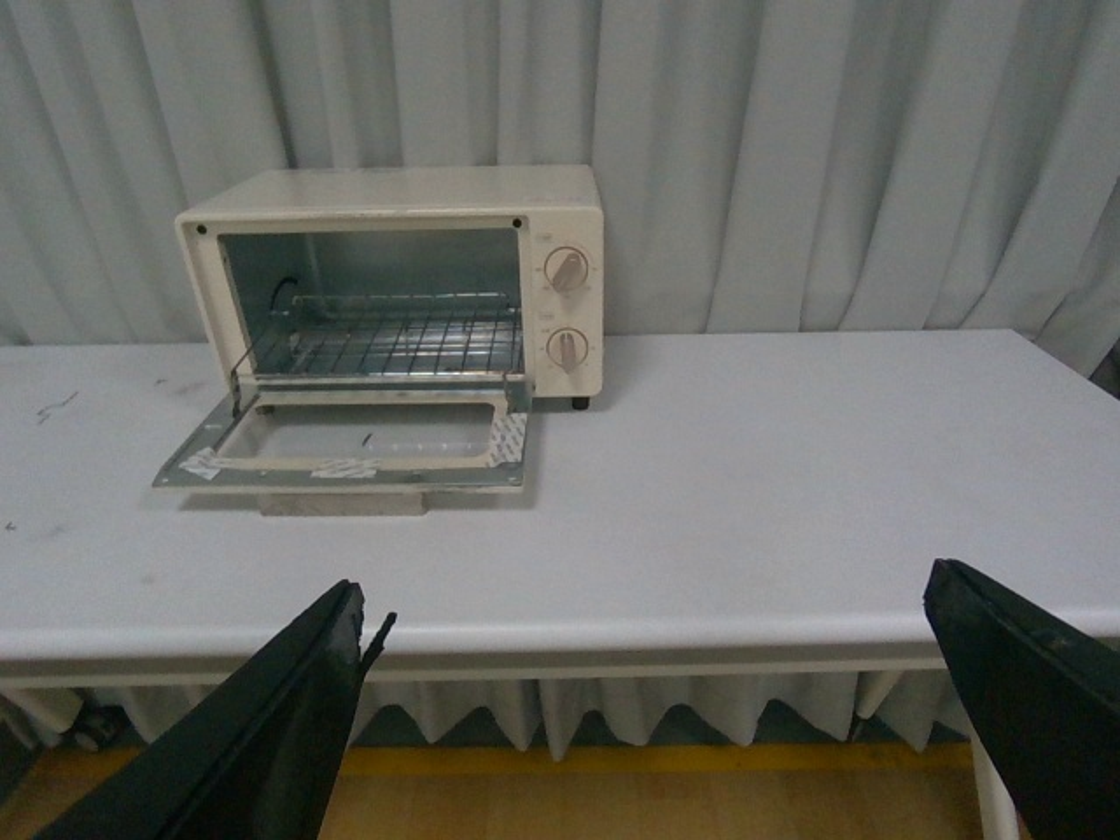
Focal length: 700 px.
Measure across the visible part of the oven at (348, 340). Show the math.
Real span: about 34.8 cm
Opposite edges: (210, 340), (601, 340)
Span in the image = 601 - 210 = 391 px
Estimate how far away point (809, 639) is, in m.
0.44
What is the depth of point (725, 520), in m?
0.54
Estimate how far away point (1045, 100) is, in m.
0.69
